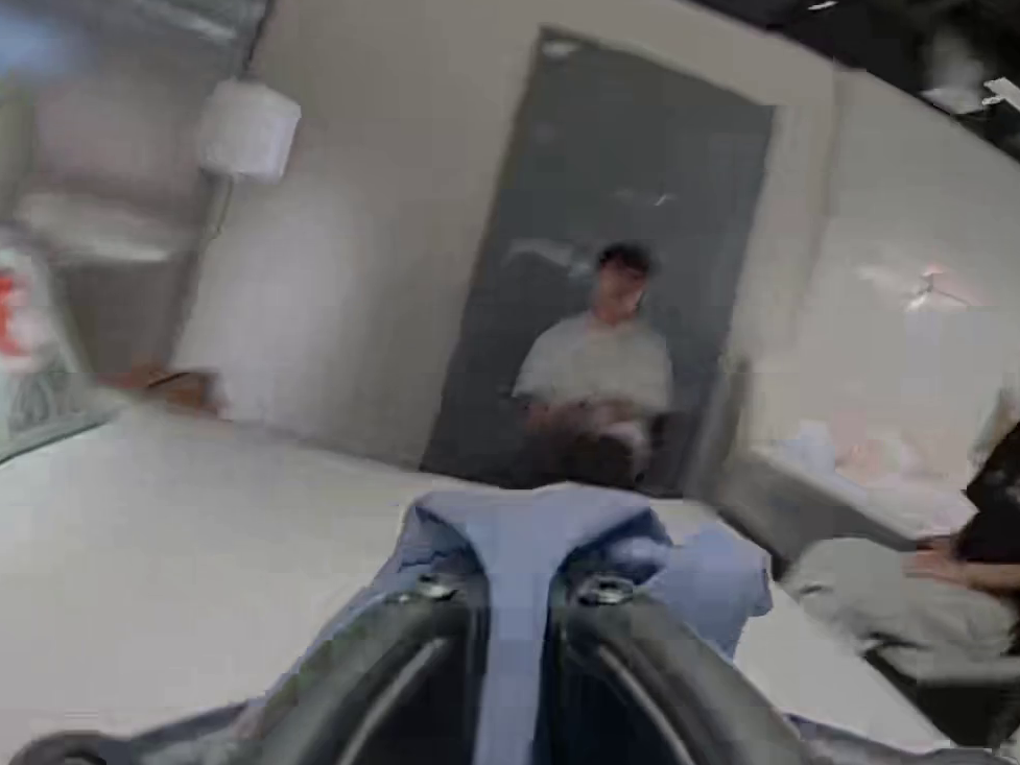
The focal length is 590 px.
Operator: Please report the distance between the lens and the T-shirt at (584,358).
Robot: The camera is 1.97m from the T-shirt at (584,358).
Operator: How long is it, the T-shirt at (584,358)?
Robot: I'd say 0.50m.
